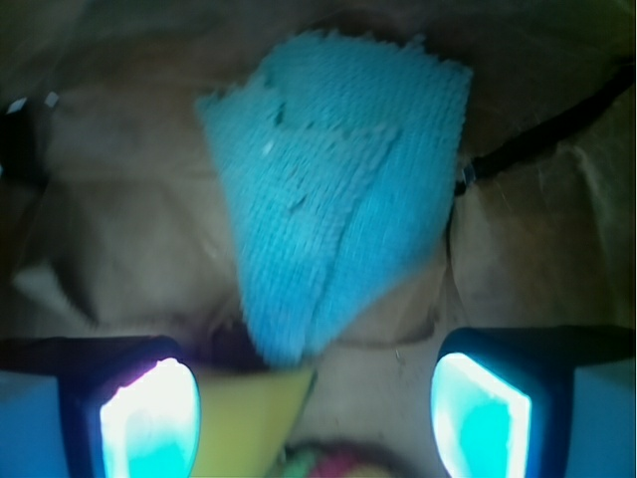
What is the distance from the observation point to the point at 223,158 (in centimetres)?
8.6

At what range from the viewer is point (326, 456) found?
103 millimetres

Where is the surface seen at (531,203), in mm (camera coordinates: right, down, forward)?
(59, -10, 81)

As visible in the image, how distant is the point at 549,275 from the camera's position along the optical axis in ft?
0.271

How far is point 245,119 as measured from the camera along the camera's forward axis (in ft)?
0.266

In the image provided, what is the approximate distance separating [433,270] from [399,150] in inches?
2.18

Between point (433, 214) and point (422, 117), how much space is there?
22mm

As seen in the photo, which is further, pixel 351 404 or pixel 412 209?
pixel 351 404

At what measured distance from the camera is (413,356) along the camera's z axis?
11.4 centimetres

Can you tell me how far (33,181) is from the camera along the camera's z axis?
0.356ft

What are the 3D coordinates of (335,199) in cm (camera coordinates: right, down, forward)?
(0.8, -1.0, 7.5)

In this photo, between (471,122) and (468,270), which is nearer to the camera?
(471,122)

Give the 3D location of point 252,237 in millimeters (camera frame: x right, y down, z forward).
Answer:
(-12, -2, 81)

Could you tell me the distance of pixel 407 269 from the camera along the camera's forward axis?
3.27 inches

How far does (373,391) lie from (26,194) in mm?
141

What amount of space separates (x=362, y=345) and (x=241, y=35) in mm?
98

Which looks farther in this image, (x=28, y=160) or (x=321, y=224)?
(x=28, y=160)

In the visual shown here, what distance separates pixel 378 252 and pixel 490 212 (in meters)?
0.045

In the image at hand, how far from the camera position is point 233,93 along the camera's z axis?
0.084 m

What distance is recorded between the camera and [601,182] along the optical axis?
0.199ft

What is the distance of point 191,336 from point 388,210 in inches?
3.02
